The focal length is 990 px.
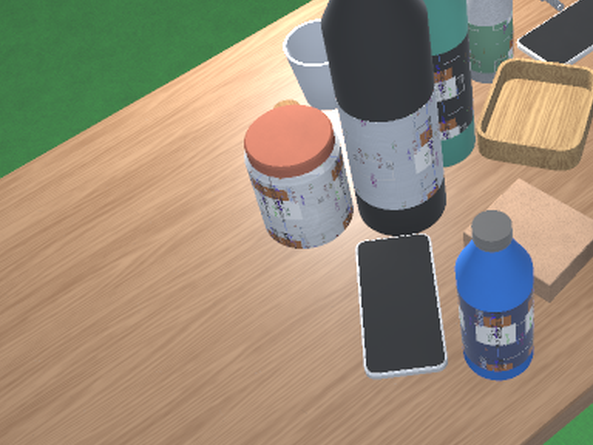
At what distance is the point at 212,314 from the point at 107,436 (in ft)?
0.469

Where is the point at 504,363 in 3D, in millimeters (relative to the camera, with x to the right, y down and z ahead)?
(171, 116, 814)

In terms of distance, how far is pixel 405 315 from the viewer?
0.883 metres

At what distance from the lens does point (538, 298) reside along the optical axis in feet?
2.881

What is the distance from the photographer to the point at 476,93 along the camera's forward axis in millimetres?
1058

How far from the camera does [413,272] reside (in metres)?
0.911

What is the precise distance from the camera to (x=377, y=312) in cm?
89.1

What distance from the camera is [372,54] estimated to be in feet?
2.553

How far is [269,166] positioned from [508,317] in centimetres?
25.3

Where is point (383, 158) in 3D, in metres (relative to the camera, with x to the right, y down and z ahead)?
(0.077, -0.056, 0.869)

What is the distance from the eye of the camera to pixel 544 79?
1.043 meters

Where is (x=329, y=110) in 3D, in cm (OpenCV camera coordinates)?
(3.6, -12.2, 108.1)

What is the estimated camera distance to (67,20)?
2813 millimetres

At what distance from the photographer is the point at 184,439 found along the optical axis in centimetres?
85.5

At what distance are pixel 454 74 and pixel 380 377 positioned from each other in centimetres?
28.5
